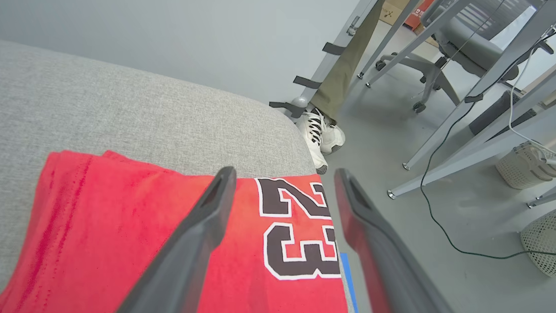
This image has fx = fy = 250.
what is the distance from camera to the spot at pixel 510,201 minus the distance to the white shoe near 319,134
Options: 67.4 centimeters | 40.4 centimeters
67.4 centimeters
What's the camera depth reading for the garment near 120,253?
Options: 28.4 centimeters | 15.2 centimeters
15.2 centimeters
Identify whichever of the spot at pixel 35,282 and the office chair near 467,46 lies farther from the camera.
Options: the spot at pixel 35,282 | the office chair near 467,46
the office chair near 467,46
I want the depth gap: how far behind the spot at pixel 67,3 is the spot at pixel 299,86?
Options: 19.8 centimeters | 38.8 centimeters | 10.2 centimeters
19.8 centimeters
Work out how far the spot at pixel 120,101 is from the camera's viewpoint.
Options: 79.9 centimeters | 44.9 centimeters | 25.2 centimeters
25.2 centimeters
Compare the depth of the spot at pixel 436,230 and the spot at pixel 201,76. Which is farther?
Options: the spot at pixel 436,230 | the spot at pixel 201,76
the spot at pixel 436,230
